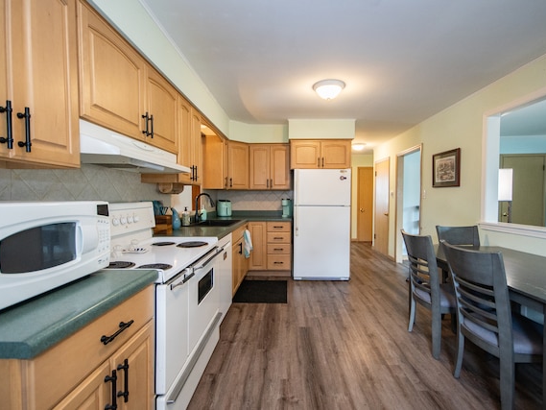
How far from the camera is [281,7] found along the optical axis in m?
1.52

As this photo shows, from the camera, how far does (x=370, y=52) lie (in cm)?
197

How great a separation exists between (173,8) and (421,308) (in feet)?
11.4

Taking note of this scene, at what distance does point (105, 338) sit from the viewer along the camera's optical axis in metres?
0.85

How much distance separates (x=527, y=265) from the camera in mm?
1664

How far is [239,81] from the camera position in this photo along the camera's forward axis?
8.26ft

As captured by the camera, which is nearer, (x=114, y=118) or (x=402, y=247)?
(x=114, y=118)

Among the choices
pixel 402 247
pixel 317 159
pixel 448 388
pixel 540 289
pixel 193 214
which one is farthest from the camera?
pixel 402 247

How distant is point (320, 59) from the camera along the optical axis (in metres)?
2.09

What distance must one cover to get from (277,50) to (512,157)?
4.45m

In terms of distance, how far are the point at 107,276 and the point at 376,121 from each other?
3.83m

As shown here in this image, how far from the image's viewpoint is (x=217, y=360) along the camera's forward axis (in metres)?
1.89

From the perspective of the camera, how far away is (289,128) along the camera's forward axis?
3.74 m

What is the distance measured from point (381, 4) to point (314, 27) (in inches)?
17.1

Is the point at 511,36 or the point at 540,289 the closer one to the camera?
the point at 540,289

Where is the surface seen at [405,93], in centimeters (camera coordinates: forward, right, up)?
(271, 149, 125)

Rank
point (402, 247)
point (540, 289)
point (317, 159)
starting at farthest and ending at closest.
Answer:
point (402, 247), point (317, 159), point (540, 289)

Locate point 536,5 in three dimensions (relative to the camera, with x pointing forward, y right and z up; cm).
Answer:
(144, 161, 121)

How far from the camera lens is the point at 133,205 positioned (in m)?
1.85

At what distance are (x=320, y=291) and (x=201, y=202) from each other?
2.03 metres

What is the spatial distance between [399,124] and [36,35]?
4114mm

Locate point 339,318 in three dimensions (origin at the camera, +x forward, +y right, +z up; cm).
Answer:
(250, 68, -115)
